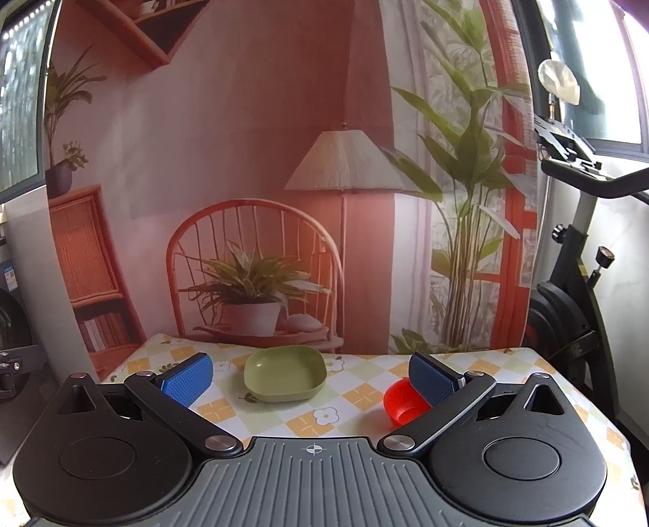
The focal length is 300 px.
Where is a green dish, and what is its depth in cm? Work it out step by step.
Pixel: (282, 374)
Endpoints: (244, 377), (326, 370)
Size in the image = √((326 - 244)² + (377 - 370)²) = 82 px
Physical size ≈ 15.0 cm
Depth = focal length × physical size / size in the image = 300 × 15.0 / 82 = 54.9 cm
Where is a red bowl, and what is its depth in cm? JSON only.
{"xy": [404, 405], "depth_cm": 44.0}
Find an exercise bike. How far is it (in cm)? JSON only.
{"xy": [566, 332], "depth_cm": 58.4}
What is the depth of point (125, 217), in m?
0.597
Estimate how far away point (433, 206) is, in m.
0.611
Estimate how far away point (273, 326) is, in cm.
73.4
